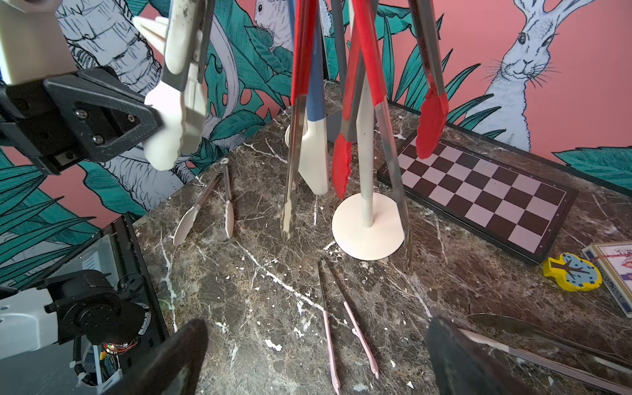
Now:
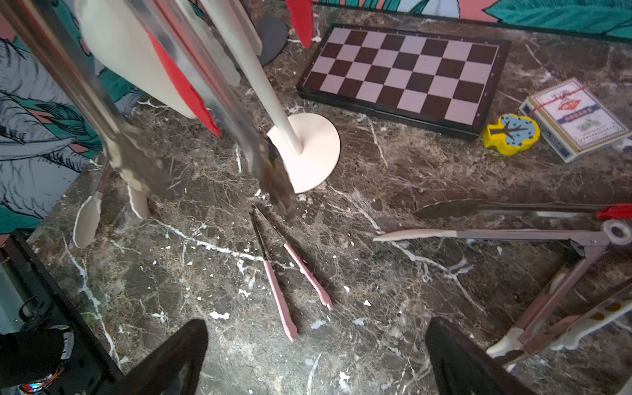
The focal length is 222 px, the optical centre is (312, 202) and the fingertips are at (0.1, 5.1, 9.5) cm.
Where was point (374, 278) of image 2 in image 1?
[420, 363]
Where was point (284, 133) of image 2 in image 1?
[364, 205]
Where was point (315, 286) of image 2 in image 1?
[367, 351]
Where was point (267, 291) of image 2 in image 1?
[319, 338]
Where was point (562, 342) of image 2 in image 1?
out of view
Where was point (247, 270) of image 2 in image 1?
[305, 312]
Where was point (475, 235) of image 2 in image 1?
[526, 357]
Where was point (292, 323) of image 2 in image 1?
[338, 378]
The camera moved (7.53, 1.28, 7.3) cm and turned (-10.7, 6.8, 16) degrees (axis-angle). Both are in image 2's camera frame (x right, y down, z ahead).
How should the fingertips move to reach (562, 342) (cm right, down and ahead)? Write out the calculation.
In image 1: out of view, so can't triangulate
Depth by eye: about 20.6 cm
Right of the camera: about 23.3 cm
Down from the camera: about 12.1 cm
Offset = (right, down, depth) - fingertips = (23.3, 12.1, 20.6) - (0.1, 5.1, 9.5) = (23.2, 7.0, 11.1) cm
Is that point where the fingertips would close? no
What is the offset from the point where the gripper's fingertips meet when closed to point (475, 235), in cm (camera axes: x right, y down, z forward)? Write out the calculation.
In image 1: (526, 357)
Lens distortion: small
Without the rotation = (526, 357) rotated by (10.7, -6.8, -16) degrees = (490, 242)
Parallax in x = 490 - 475 = 15 px
Pixels from centre = 490 - 312 = 178 px
Depth = (focal length * move right - pixels from centre * move ahead) / parallax = (222 * 7.53 - 178 * 7.3) / 15 = (1671.66 - 1299.4) / 15 = 372.26 / 15 = 24.8 cm
Right of the camera: about 18.3 cm
Down from the camera: about 3.4 cm
Offset = (right, down, depth) - fingertips = (18.3, 3.4, 24.8) - (0.1, 5.1, 9.5) = (18.2, -1.7, 15.3) cm
Is that point where the fingertips would close? no
